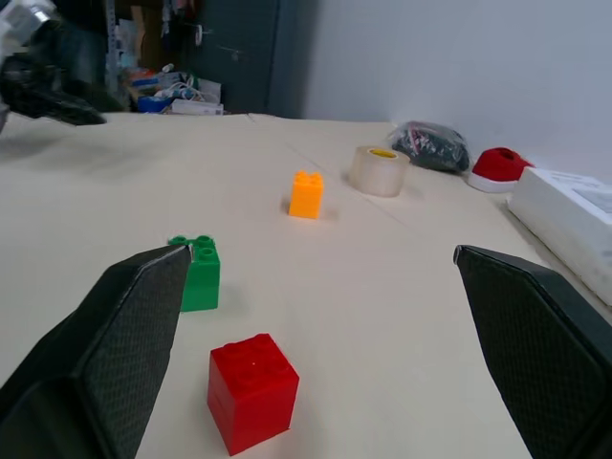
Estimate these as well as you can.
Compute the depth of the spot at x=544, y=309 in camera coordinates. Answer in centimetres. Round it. The spot at x=544, y=309 sits about 7 centimetres away.
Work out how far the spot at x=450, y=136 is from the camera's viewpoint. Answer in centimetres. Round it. The spot at x=450, y=136 sits about 70 centimetres away.
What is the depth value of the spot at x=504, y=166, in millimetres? 596 millimetres, roughly.
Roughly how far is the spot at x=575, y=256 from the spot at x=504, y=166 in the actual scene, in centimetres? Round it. About 26 centimetres, straight-line.
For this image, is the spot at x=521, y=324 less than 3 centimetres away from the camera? No
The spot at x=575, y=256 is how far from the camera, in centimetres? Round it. I'd estimate 38 centimetres.
